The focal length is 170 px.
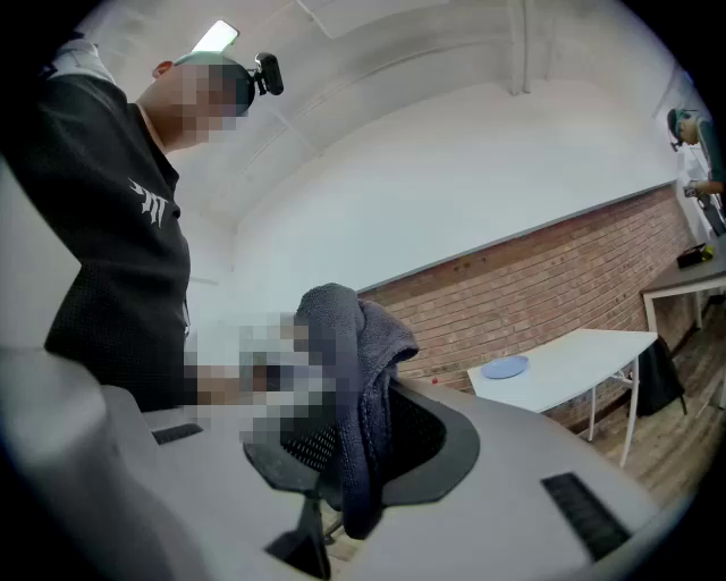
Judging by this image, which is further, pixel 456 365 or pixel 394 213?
pixel 394 213

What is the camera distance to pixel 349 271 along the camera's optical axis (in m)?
1.192

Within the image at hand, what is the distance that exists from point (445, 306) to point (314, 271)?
3.246ft

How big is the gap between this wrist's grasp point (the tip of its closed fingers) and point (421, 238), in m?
1.043

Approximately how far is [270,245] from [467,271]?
1.809 meters

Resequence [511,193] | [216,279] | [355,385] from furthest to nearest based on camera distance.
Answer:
[216,279]
[511,193]
[355,385]

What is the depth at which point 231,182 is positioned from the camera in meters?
1.537

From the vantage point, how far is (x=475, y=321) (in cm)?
93.8

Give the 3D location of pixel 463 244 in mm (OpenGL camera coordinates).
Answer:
(576, 277, -900)

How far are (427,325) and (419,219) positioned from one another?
2.244ft

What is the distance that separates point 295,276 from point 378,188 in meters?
0.981

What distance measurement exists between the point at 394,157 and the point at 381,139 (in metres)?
0.318

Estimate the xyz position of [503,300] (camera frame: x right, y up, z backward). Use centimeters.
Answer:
(84.8, -4.9, -88.3)

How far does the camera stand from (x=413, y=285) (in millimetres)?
1138

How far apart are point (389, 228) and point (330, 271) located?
52.7cm

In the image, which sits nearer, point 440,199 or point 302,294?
point 440,199

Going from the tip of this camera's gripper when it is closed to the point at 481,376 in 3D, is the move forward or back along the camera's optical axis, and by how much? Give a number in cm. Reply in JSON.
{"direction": "forward", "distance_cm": 62.4}

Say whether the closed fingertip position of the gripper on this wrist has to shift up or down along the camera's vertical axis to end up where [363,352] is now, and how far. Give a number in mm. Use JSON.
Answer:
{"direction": "up", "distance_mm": 19}

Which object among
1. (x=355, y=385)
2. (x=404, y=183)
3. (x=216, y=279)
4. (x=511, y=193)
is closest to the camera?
(x=355, y=385)

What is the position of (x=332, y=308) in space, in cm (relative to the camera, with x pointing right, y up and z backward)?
(-1.8, -0.9, -9.5)

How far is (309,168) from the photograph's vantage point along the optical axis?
1.578 metres

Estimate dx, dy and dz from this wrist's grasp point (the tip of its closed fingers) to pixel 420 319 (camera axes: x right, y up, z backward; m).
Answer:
(0.373, -0.127, -0.981)

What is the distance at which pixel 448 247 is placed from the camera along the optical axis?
3.066 feet

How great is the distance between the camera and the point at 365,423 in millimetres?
78

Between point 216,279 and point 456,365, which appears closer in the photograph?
point 456,365

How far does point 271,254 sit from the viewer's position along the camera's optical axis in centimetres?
161.3

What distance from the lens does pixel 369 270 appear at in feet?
3.705
